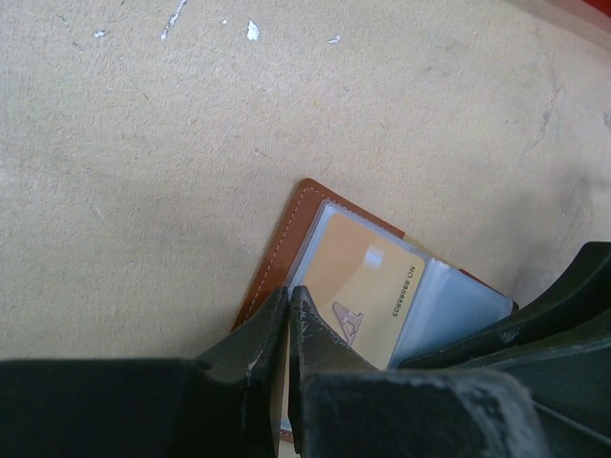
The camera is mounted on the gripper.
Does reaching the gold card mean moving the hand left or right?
right
